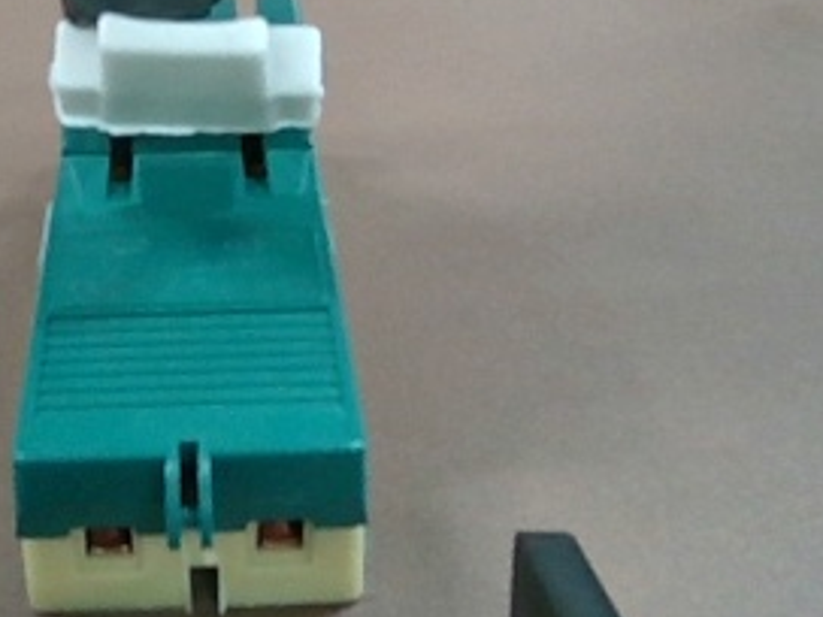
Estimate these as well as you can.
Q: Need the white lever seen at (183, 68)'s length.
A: 4.4 cm.
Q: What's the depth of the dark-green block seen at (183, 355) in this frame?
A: 15.6 cm.
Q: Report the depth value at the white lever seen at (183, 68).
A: 18.5 cm.
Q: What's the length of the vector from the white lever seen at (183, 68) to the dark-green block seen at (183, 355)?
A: 5.0 cm.
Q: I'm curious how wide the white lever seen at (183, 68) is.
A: 1.8 cm.
